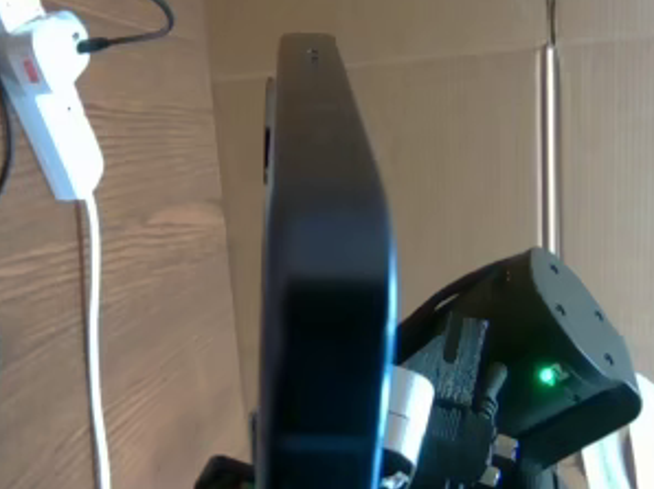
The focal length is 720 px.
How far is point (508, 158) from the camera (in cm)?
91.4
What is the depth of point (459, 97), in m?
0.911
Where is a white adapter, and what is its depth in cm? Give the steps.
Position in the image: (34, 36)
Edges: (2, 84), (78, 50)
Size in the image = sqrt((78 - 2)^2 + (84 - 50)^2) = 83 px
Real size ≈ 6.4 cm
Distance = focal length * real size / size in the image = 720 * 6.4 / 83 = 55.5 cm
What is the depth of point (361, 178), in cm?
6.5
